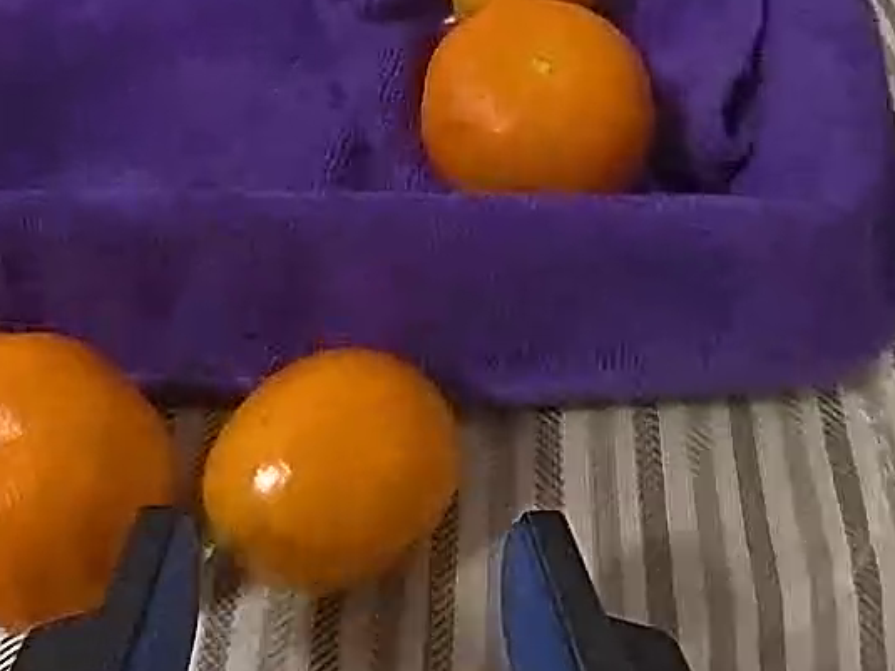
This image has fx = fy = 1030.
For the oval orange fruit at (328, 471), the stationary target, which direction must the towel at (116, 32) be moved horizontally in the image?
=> right
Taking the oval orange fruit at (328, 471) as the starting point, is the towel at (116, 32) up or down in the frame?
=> up
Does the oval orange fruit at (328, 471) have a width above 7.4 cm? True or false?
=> false
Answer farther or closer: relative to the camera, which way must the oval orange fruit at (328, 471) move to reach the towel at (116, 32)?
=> farther
